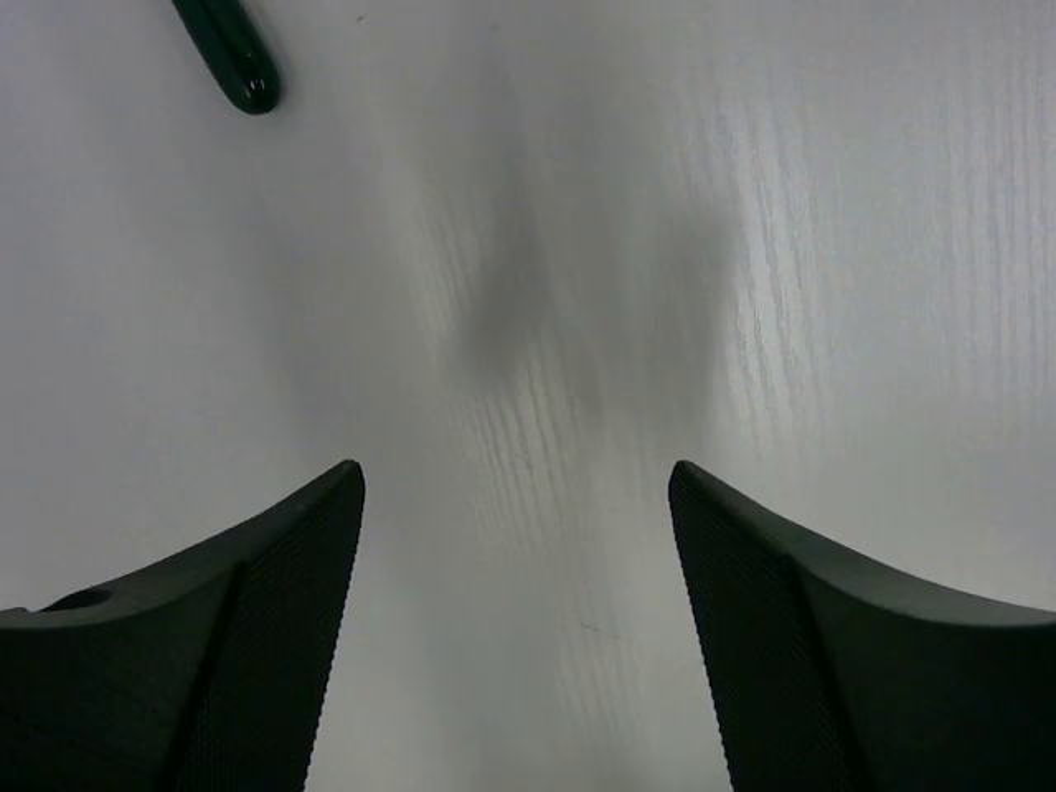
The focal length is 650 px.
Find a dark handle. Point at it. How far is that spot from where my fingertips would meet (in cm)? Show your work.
Where the fingertips would meet: pixel (514, 479), depth ≈ 14.9 cm
Dark handle: pixel (236, 56), depth ≈ 15.7 cm
Forward = object depth - fingertip depth = 15.7 - 14.9 = 0.8 cm
Right of the fingertips ≈ -6.9 cm
Down from the fingertips ≈ -10.2 cm
Distance = √(forward² + right² + down²) = √(0.8² + (-6.9)² + (-10.2)²) = 12.3 cm
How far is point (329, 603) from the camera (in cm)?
12.4
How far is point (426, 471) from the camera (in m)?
0.201
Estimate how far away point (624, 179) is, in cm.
16.2
